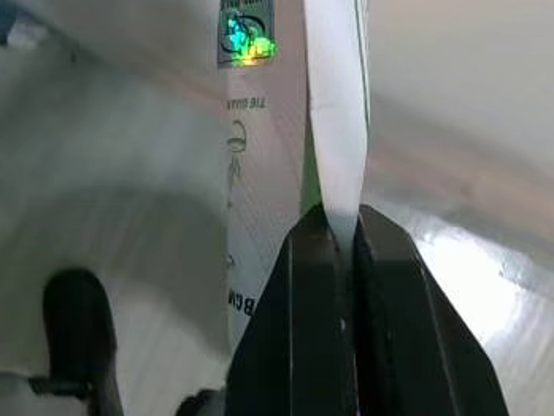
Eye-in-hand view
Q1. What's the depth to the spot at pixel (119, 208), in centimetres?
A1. 71.7 cm.

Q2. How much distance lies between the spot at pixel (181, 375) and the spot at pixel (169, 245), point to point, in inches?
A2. 5.4 in.

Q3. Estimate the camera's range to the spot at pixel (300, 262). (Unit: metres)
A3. 0.084 m.

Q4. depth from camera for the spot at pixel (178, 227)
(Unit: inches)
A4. 28.1 in.

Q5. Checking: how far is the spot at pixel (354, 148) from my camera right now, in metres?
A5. 0.097 m.

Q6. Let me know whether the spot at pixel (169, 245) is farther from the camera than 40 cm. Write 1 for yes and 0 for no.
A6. 1

